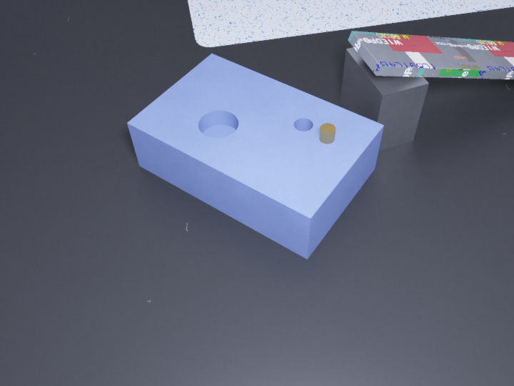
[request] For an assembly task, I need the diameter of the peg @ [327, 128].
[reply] about 1.1 cm
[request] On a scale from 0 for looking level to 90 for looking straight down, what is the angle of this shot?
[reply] about 50°
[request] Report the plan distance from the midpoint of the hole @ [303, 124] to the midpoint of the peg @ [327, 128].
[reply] about 2.0 cm
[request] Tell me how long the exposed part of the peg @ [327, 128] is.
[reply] about 0.9 cm
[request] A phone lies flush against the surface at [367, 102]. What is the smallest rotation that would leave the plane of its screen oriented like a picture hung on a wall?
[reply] about 0°
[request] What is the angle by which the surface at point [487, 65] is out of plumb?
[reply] about 73°
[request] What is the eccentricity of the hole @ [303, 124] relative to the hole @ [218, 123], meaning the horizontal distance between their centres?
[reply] about 5.9 cm
